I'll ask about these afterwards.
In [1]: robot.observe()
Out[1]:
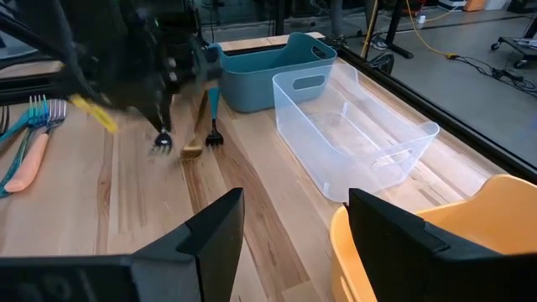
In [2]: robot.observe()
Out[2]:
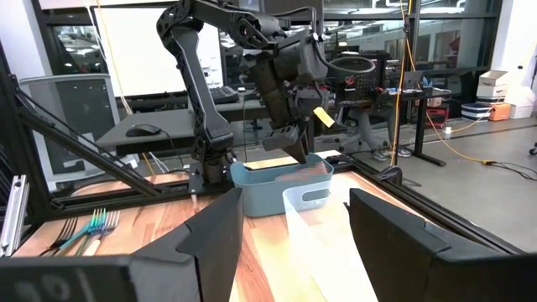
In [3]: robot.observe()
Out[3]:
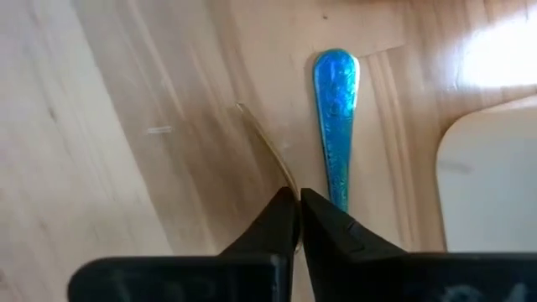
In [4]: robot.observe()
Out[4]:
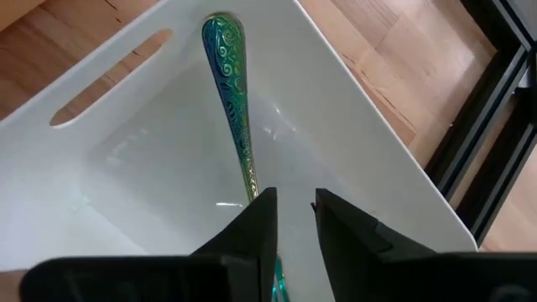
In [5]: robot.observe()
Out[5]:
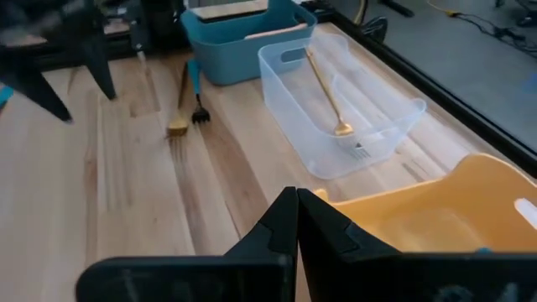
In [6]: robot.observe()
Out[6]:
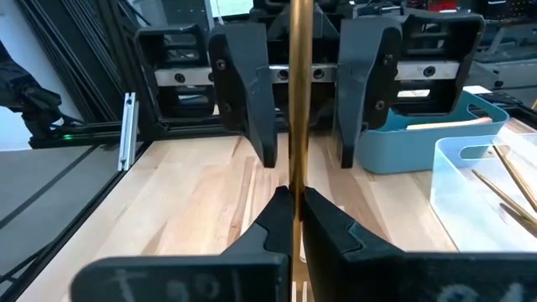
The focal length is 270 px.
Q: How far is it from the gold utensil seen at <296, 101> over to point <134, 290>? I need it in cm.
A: 6.6
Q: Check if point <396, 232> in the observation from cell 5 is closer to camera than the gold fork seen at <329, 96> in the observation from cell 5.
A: yes
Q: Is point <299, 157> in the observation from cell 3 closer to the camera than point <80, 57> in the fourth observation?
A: yes
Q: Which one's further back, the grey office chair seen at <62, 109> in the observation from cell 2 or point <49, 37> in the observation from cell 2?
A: point <49, 37> in the observation from cell 2
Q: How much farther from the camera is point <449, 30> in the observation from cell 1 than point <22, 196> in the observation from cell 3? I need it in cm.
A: 356.8
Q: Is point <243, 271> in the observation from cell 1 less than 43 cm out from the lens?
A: yes
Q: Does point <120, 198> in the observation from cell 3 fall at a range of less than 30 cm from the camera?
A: yes
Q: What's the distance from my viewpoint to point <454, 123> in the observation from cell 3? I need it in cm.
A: 13.3
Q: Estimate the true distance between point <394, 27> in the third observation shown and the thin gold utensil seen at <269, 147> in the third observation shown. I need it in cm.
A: 7.9
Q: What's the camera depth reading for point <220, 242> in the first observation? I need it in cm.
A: 7.2
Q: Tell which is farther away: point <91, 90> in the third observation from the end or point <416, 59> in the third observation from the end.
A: point <416, 59> in the third observation from the end
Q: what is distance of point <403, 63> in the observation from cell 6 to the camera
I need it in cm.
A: 14.9
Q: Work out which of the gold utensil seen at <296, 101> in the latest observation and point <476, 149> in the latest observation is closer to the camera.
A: gold utensil seen at <296, 101> in the latest observation
